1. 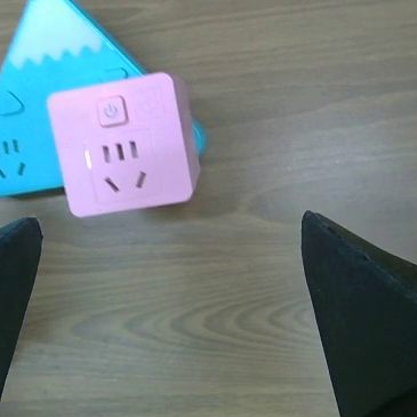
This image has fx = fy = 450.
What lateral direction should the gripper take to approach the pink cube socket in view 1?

left

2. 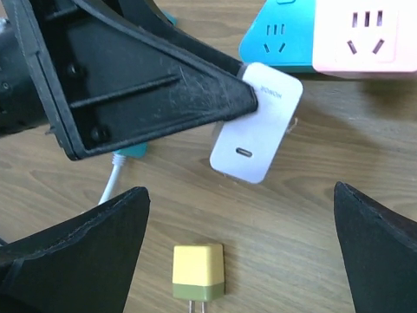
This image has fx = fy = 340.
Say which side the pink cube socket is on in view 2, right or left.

right

